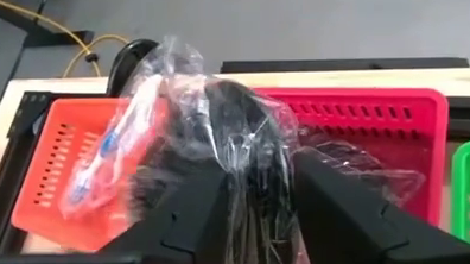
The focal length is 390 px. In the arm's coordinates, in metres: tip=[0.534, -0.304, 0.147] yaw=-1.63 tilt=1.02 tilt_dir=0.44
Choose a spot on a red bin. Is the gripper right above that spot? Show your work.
Red bin: at (364, 119)
Going straight down, the gripper lands at: (266, 167)
Error right in the picture ≈ -0.001 m
Error up in the picture ≈ 0.055 m
Picture right, in the arm's axes = (cos(yaw), sin(yaw)) = (cos(-1.63), sin(-1.63)) = (-0.059, -0.998)
Picture up, in the arm's axes = (-sin(yaw), cos(yaw)) = (0.998, -0.059)
Move = error right * picture right + error up * picture up = -0.001 * (-0.059, -0.998) + 0.055 * (0.998, -0.059) = (0.055, -0.002) m
Goal = tip + move = (0.534, -0.304) + (0.055, -0.002) = (0.589, -0.306) m
Distance to move = sqrt(0.055^2 + (-0.002)^2) = 0.055 m
Lined up (within 0.02 m)? 0.055 >= 0.02, so no
